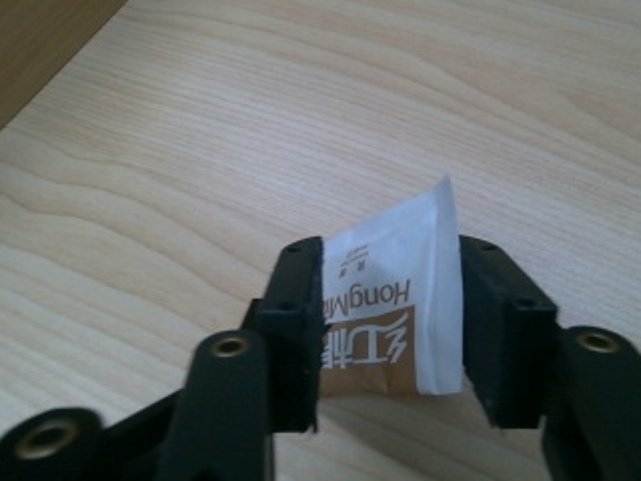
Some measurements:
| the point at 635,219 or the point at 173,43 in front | the point at 635,219 |
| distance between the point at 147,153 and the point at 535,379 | 6.6 inches |
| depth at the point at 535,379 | 2.8 inches |
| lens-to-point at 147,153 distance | 7.2 inches |
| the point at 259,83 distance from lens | 7.5 inches |
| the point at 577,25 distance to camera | 6.9 inches |
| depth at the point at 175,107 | 7.6 inches |
